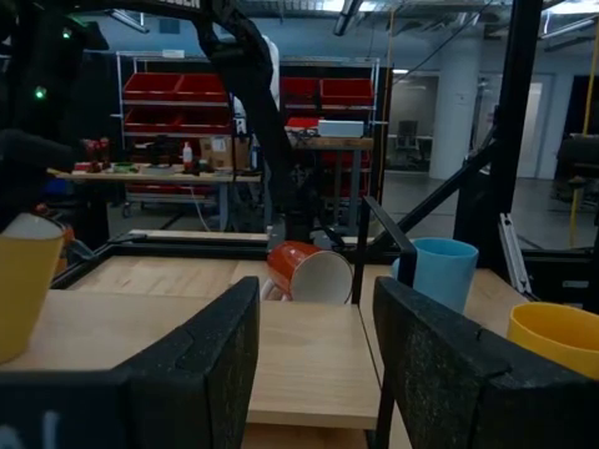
| the spot at (149, 45) z distance from camera | 4.37 metres. |
| lens-to-spot at (524, 319) distance | 0.39 metres. |
| nearest pick (the spot at (417, 54), the spot at (508, 351)) | The spot at (508, 351). |
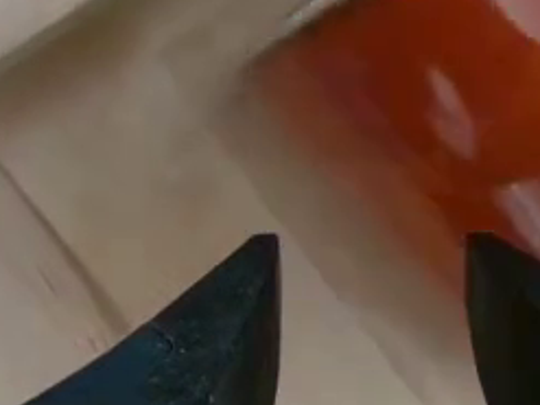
| the spot at (311, 285) z distance from camera | 0.20 metres. |
| lens-to-spot at (228, 338) distance | 0.07 metres. |
